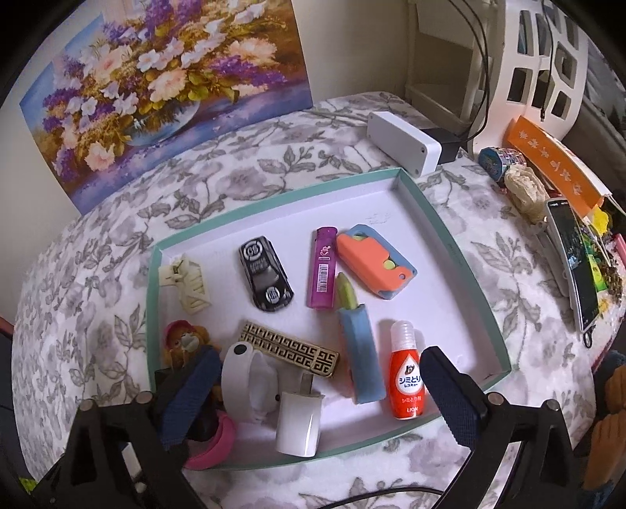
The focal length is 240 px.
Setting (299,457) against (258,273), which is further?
(258,273)

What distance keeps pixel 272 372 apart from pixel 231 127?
1.326ft

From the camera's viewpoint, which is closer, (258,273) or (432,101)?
(258,273)

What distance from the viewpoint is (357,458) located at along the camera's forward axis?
0.143 metres

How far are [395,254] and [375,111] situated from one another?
12.46 inches

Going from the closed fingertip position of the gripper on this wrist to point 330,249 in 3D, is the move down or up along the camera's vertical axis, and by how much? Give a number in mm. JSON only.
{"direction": "up", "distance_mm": 59}

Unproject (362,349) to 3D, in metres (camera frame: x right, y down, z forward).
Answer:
(0.028, 0.045, 0.143)

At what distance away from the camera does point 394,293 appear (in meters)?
0.182

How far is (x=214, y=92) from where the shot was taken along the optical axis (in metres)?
0.292

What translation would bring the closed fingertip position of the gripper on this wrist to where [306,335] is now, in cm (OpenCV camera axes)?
(-1.0, 1.2, 6.0)

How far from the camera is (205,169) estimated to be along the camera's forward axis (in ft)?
1.015

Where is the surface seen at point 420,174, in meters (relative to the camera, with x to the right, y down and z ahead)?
(0.122, -0.120, 0.250)

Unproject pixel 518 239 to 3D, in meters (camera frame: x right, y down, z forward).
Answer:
(0.237, -0.043, 0.209)

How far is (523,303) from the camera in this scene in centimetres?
17.6

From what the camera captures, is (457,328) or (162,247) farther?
(162,247)

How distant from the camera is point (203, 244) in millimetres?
242

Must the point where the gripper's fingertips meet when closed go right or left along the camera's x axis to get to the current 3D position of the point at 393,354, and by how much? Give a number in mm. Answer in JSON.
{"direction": "right", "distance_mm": 54}

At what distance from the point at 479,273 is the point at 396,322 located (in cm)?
10.7

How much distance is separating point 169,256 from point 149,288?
0.054m

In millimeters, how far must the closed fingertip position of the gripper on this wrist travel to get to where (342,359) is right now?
59

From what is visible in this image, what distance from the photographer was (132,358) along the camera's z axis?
19.5cm

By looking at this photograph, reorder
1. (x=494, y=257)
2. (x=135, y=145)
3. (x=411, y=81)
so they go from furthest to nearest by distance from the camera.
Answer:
(x=411, y=81), (x=135, y=145), (x=494, y=257)

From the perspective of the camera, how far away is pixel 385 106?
1.160 ft

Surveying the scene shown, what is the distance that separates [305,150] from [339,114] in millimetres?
118

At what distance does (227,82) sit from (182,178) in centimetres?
18.3

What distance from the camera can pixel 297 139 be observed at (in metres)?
0.316

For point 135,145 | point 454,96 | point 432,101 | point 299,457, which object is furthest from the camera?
point 454,96
